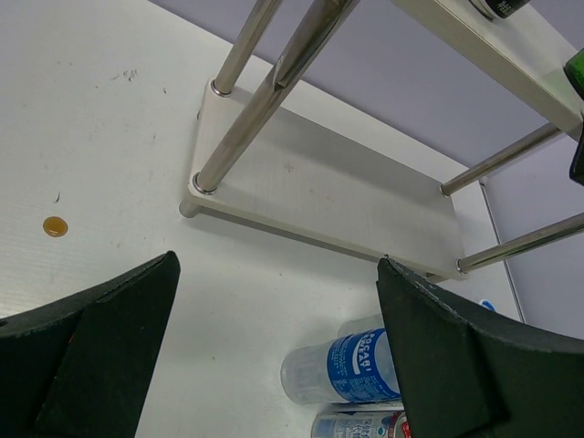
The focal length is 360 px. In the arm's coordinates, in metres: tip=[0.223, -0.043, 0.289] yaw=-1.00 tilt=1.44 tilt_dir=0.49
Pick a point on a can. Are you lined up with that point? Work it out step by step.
Can: at (338, 424)
Spot straight below the gripper: (137, 358)
Offset right in the picture ≈ 0.216 m
Offset up in the picture ≈ -0.054 m
Picture right, in the arm's axes = (cos(yaw), sin(yaw)) = (cos(-1.00), sin(-1.00)) = (0.540, -0.841)
Picture up, in the arm's axes = (-sin(yaw), cos(yaw)) = (0.841, 0.540)
Move = offset right × picture right + offset up × picture up = 0.216 × (0.540, -0.841) + (-0.054) × (0.841, 0.540) = (0.071, -0.211) m
Target = tip + move = (0.223, -0.043) + (0.071, -0.211) = (0.294, -0.254) m
Length of the move = √(0.071² + (-0.211)²) = 0.223 m
Lined up (within 0.02 m)? 0.223 ≥ 0.02, so no
